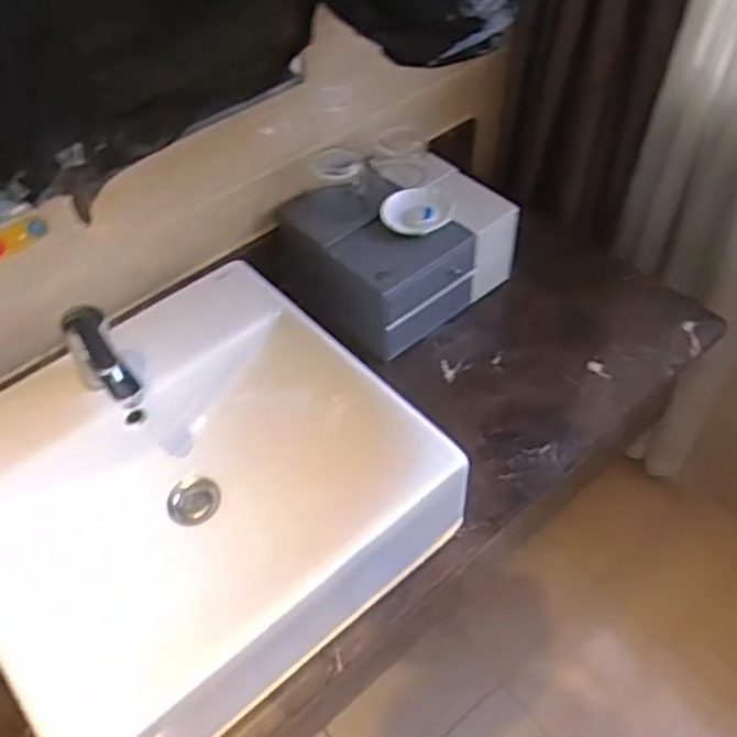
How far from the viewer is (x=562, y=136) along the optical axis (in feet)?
4.015

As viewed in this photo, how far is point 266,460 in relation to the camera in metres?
0.860

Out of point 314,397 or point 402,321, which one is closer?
point 314,397

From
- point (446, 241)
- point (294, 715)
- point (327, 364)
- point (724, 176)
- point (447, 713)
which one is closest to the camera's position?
point (294, 715)

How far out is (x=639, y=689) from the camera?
1.668 meters

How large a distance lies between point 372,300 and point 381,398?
0.181 m

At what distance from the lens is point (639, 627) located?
66.09 inches

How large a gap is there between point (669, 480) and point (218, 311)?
114.3 cm

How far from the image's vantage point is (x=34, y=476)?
79.7cm

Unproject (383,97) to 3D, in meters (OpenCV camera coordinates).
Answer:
(0.022, -0.396, 1.077)

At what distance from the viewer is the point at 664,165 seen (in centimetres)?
115.6

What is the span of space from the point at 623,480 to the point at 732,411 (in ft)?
1.029

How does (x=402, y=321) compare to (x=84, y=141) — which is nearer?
(x=84, y=141)

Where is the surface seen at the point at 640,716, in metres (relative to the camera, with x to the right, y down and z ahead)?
(0.611, 0.781, 1.653)

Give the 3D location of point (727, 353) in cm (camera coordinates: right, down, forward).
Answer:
(68.7, -2.8, 140.9)

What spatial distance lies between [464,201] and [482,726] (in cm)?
92.1

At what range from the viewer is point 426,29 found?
0.684m

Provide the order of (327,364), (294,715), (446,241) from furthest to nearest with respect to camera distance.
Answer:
(446,241) > (327,364) > (294,715)

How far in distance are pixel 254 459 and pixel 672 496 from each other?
1117 mm

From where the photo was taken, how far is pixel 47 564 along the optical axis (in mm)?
782

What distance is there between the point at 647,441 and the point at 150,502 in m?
1.137

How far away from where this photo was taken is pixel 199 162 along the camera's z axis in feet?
3.086

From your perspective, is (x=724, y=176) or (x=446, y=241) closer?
(x=446, y=241)
